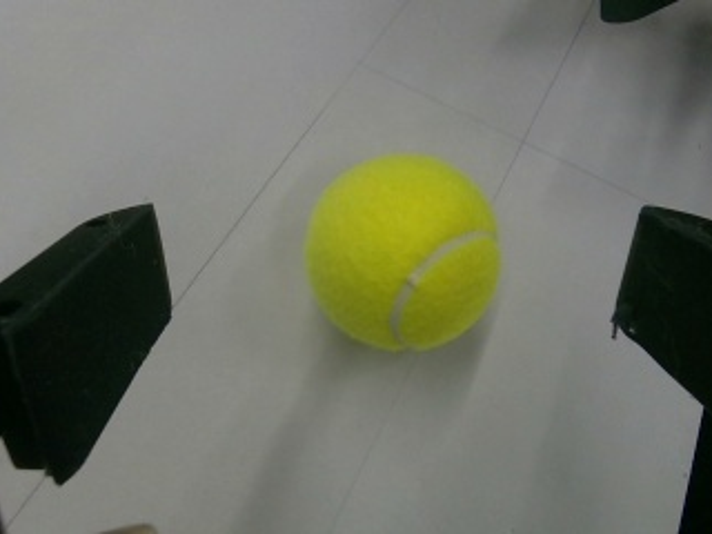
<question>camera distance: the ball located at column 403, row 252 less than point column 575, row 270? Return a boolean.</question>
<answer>True</answer>
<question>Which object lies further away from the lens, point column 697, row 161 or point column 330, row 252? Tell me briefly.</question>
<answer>Point column 697, row 161 is further.</answer>
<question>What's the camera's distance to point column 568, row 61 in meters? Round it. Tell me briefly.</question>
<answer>Maybe 0.26m.</answer>
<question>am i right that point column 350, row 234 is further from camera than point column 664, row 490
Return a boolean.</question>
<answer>False</answer>
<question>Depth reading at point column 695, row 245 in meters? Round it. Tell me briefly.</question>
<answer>It's about 0.07m away.</answer>
